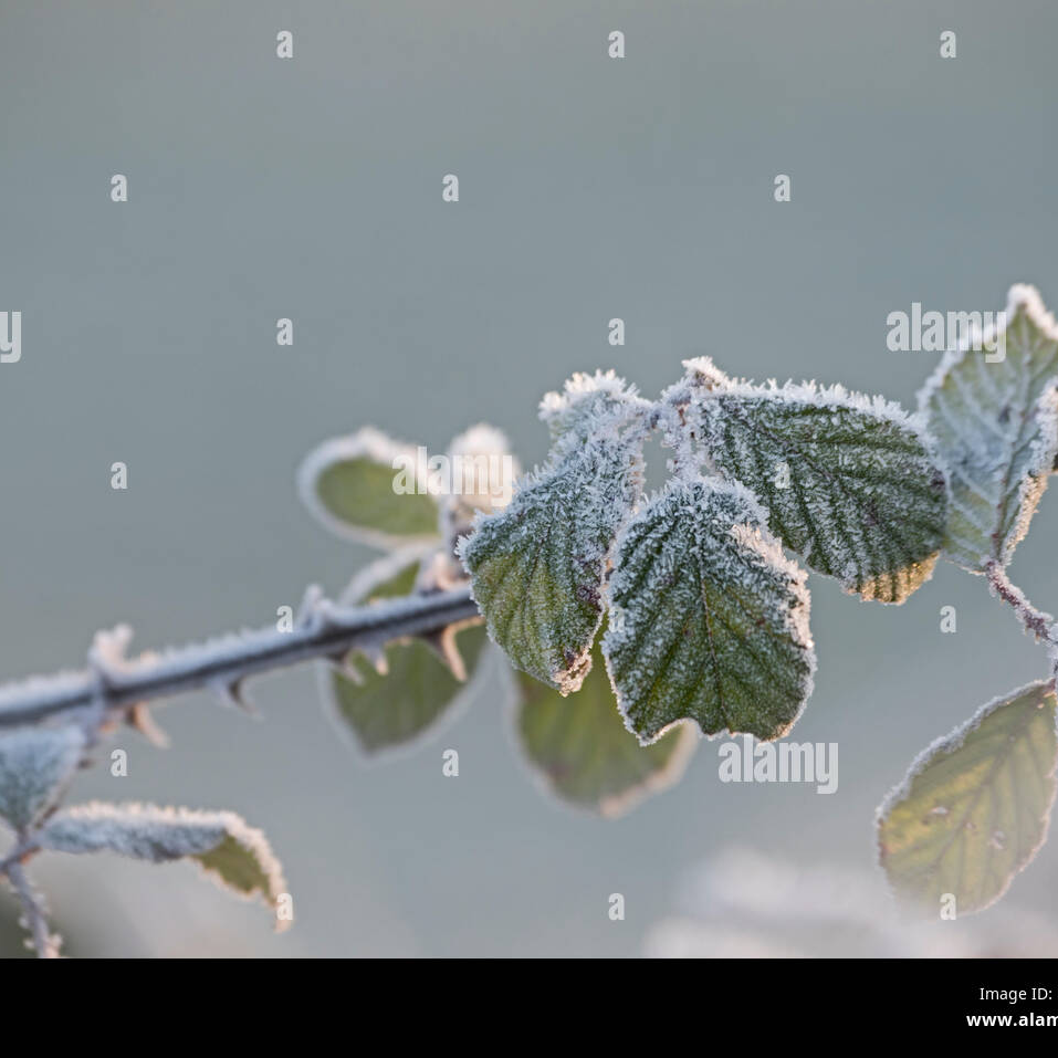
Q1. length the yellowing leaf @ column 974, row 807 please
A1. 0.037 metres

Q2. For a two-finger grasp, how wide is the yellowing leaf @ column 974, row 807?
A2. 0.022 metres

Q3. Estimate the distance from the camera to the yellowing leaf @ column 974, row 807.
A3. 0.209 metres

